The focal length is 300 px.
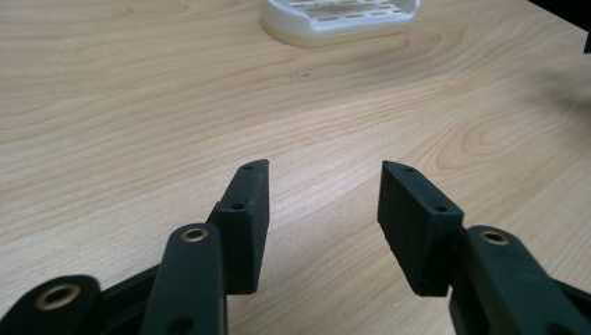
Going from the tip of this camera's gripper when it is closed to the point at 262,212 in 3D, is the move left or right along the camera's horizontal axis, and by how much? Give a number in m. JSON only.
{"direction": "left", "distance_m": 0.019}

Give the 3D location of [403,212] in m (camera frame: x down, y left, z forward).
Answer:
(0.012, -0.030, 0.084)

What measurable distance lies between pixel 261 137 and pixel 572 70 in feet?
1.19

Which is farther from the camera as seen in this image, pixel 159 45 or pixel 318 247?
pixel 159 45

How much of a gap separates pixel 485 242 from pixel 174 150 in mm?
147

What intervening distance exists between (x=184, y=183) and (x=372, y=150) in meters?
0.11

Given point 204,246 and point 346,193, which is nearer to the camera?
point 204,246

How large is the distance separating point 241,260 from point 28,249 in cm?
10.4

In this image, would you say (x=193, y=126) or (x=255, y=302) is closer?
(x=255, y=302)

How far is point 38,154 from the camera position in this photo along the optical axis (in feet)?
0.48

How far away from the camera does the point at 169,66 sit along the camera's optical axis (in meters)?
0.21

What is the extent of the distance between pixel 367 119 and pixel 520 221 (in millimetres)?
110

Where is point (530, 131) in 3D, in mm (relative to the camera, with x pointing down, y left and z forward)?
(-29, -186, 238)

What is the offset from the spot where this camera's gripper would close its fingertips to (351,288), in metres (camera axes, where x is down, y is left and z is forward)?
(0.046, -0.015, 0.021)

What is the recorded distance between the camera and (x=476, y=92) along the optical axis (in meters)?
0.26

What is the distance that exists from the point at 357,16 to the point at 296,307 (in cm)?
25.7

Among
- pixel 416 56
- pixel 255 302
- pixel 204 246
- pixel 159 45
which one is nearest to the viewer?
pixel 204 246

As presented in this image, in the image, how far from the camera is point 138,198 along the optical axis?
14.2cm

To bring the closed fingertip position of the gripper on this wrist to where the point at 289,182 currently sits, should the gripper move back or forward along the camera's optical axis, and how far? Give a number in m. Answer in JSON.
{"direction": "forward", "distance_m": 0.051}

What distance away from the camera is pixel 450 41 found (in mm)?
313

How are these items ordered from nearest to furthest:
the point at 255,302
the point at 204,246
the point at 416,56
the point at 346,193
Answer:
1. the point at 204,246
2. the point at 255,302
3. the point at 346,193
4. the point at 416,56

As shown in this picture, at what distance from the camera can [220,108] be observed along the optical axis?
0.19 meters

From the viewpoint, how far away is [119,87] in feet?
0.61

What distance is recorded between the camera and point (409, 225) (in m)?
0.08

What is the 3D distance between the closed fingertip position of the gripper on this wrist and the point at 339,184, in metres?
0.06

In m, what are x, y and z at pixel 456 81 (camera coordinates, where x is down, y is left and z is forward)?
(-0.075, -0.141, 0.264)

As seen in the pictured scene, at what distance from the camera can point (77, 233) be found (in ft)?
0.42
